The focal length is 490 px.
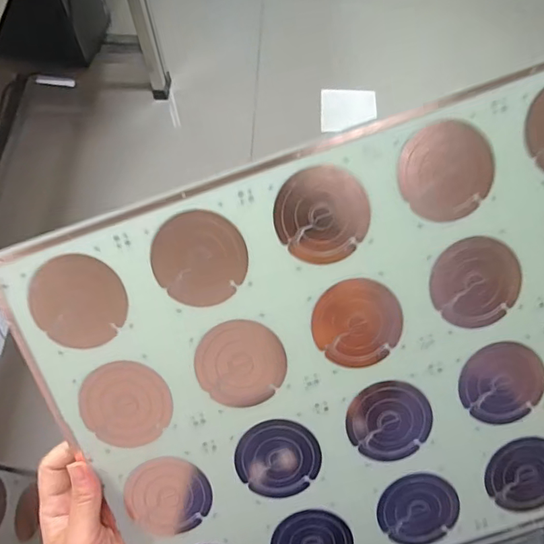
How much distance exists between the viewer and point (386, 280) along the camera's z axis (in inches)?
13.27

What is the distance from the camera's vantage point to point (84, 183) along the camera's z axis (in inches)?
49.65

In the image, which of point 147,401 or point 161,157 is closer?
point 147,401

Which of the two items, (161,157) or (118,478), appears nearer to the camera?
(118,478)

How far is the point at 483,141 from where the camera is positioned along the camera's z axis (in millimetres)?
324

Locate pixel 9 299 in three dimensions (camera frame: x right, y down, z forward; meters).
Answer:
(-0.174, 0.021, 0.336)

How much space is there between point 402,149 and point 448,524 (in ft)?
0.940

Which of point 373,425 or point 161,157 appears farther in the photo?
point 161,157

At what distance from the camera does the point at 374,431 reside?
13.87 inches

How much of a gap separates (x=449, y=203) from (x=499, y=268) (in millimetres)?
57

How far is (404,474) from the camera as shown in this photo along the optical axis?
0.357 metres

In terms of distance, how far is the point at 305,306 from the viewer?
1.116 feet

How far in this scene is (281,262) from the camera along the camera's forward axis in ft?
1.106

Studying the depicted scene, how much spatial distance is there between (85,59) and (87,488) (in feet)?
3.594

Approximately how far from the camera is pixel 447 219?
1.092 feet

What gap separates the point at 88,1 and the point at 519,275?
1.159 m

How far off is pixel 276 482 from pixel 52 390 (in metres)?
0.175

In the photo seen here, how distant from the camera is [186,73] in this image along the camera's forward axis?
4.492ft

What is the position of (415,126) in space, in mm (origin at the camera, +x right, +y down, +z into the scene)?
(95, -93, 326)

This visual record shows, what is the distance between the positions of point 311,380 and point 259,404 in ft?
0.137

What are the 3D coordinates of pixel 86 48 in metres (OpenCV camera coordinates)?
(-0.412, -0.492, 1.171)
